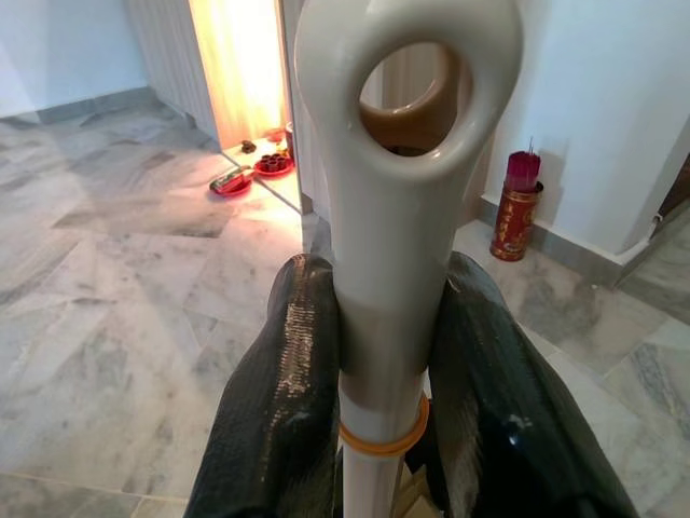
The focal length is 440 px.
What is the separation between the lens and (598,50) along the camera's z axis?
937 millimetres

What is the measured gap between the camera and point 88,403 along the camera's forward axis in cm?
92.7

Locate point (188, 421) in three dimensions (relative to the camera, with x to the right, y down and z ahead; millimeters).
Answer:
(-322, 331, 887)

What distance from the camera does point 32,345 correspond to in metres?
1.050

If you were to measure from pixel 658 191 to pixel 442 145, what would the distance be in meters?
1.180

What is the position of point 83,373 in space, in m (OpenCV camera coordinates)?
(-0.591, 0.261, 0.982)

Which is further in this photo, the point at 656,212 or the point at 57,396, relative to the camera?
the point at 656,212

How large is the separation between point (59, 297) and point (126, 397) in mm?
433

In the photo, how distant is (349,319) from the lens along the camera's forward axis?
80 mm

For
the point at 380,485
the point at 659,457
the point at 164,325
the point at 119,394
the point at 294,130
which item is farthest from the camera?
the point at 294,130

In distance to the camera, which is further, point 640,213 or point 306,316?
point 640,213

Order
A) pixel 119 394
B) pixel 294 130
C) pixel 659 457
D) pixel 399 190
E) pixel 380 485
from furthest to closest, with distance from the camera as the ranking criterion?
pixel 294 130, pixel 119 394, pixel 659 457, pixel 380 485, pixel 399 190

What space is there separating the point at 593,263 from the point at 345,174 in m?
1.261

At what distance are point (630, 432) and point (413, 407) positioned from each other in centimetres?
95.9

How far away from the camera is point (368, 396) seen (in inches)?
3.68

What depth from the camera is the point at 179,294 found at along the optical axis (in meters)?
1.173

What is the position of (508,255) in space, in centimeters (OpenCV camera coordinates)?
(44.6, -0.6, 122.8)

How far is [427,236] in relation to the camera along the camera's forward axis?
6.7cm

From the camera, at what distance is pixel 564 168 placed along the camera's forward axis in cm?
111.9

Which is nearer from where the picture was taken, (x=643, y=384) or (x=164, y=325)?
(x=643, y=384)

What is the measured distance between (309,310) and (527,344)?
0.035 metres

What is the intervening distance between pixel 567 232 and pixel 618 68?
0.421m

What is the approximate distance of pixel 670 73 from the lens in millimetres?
853
